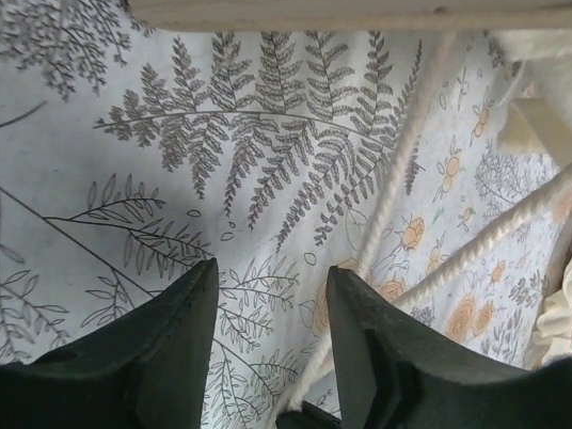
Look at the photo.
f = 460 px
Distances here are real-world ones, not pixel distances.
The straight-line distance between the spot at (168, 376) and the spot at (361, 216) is 0.142 m.
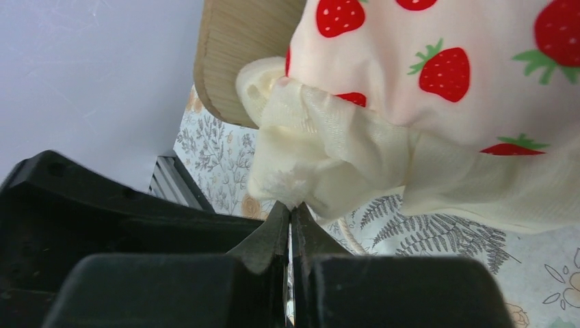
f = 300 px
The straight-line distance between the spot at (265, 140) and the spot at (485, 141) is 0.080 m.
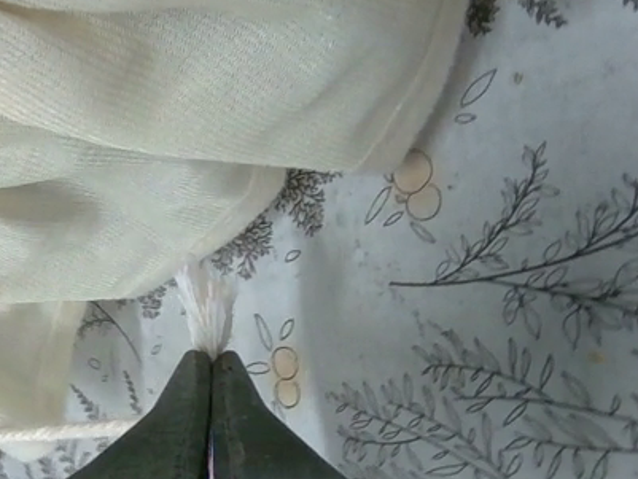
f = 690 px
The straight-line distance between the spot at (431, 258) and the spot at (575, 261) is 0.030 m.
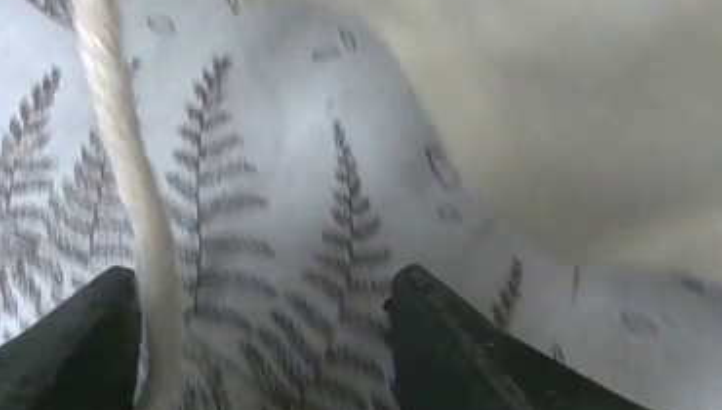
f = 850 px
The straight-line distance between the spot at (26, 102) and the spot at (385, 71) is 0.077 m.
